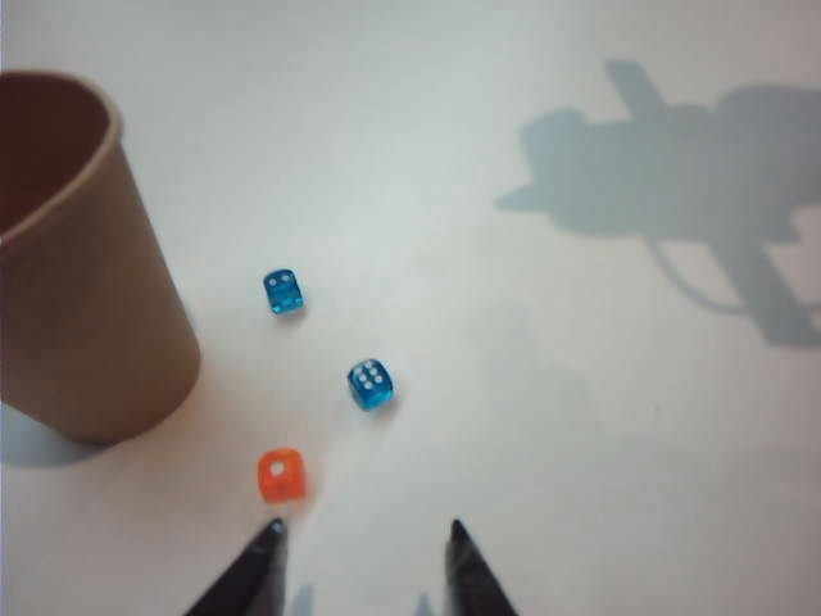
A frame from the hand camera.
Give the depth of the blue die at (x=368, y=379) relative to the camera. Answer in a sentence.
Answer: The depth of the blue die at (x=368, y=379) is 7.3 inches.
